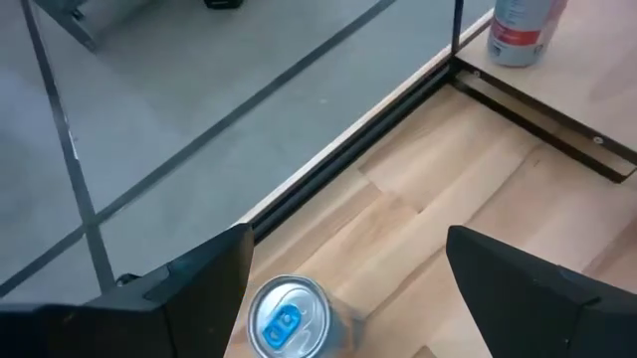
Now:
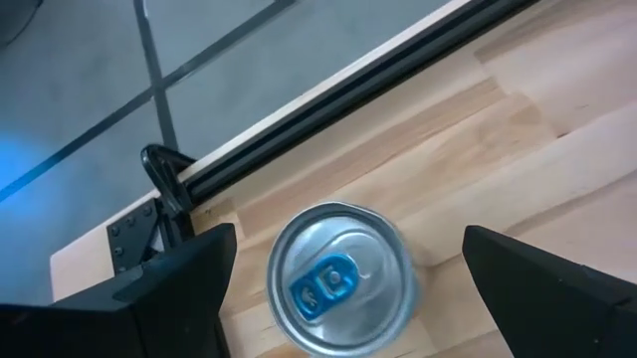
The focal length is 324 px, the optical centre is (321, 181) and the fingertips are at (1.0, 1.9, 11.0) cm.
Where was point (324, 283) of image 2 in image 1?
[282, 323]
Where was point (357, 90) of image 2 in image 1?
[287, 204]
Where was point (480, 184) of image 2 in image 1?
[379, 254]
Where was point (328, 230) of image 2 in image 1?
[280, 292]
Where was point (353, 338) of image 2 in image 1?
[302, 352]
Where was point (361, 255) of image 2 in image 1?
[300, 301]
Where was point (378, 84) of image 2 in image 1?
[300, 198]
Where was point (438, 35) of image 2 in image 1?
[334, 159]
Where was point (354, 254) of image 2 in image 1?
[296, 302]
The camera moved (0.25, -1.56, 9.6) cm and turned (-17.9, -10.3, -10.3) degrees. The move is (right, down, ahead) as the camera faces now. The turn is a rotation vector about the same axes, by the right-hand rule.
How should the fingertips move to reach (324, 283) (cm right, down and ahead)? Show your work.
Same point in image 1: (282, 323)
Lens distortion: small
With the camera's turn undone = (282, 323) rotated by (17.9, 10.3, 10.3) degrees = (327, 210)
Shift in y = 210 − 283 = -73 px
Pixels from centre = 210 − 181 = 29 px
Depth = (focal length × move down − pixels from centre × move ahead) ÷ shift = (324 × (-1.56) − 29 × 9.6) ÷ (-73) = (-505.44 − 278.4) ÷ (-73) = -783.84 ÷ (-73) = 10.7 cm
Right of the camera = (x − centre x) × depth ÷ focal length = (324 − 321) × 10.7 ÷ 324 = 0.1 cm
Down from the camera = (y − centre y) × depth ÷ focal length = (283 − 181) × 10.7 ÷ 324 = 3.4 cm
Offset = (right, down, depth) − fingertips = (0.1, 3.4, 10.7) − (1.0, 1.9, 11.0) = (-0.9, 1.5, -0.3) cm
Between the fingers? maybe
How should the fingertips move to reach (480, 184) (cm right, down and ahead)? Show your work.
Same point in image 1: (379, 254)
Lens distortion: small
With the camera's turn undone = (379, 254) rotated by (17.9, 10.3, 10.3) degrees = (434, 167)
Shift in x = 434 − 480 = -46 px
Pixels from centre = 434 − 321 = 113 px
Depth = (focal length × move right − pixels from centre × move ahead) ÷ shift = (324 × 0.25 − 113 × 9.6) ÷ (-46) = (81 − 1084.8) ÷ (-46) = -1003.8 ÷ (-46) = 21.8 cm
Right of the camera = (x − centre x) × depth ÷ focal length = (480 − 321) × 21.8 ÷ 324 = 10.7 cm
Down from the camera = (y − centre y) × depth ÷ focal length = (184 − 181) × 21.8 ÷ 324 = 0.2 cm
Offset = (right, down, depth) − fingertips = (10.7, 0.2, 21.8) − (1.0, 1.9, 11.0) = (9.7, -1.7, 10.8) cm
Between the fingers? no
